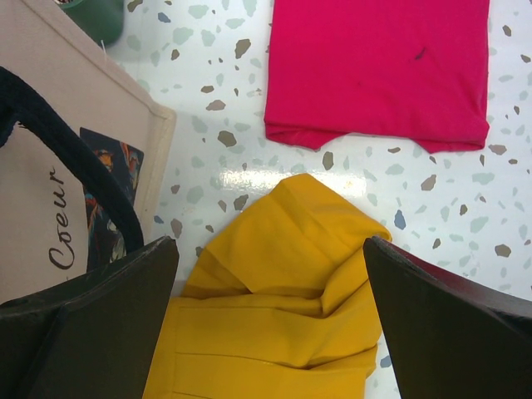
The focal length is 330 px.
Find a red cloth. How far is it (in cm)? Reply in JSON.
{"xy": [368, 66], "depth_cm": 34.7}
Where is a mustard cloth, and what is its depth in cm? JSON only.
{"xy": [274, 319], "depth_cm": 30.3}
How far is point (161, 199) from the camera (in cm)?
35.2
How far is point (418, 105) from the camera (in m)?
0.347
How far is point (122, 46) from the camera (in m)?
0.353
